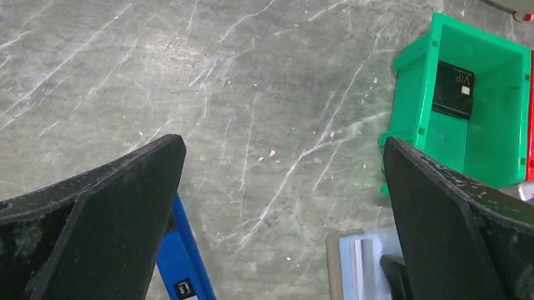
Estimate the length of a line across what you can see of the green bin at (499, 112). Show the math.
Actual size ≈ 13.6 cm
Edge pixels: (397, 74), (526, 122)
Apparent size = √((526 - 397)² + (122 - 74)²) = 138 px
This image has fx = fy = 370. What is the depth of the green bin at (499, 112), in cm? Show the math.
Distance from the camera = focal length · actual size / apparent size = 370 · 13.6 / 138 = 36.5 cm
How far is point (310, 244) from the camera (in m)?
0.358
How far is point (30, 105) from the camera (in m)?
0.323
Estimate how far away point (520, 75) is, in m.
0.375
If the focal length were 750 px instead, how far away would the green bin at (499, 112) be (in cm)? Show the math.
Distance from the camera = focal length · actual size / apparent size = 750 · 13.6 / 138 = 73.9 cm
